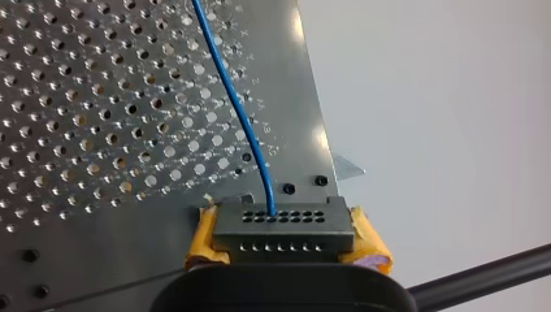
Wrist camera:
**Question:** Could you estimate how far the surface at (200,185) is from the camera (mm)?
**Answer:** 327 mm

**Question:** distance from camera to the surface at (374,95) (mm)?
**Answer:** 368 mm

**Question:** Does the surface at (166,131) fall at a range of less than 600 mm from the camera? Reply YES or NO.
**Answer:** YES

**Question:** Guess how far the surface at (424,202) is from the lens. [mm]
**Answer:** 386 mm

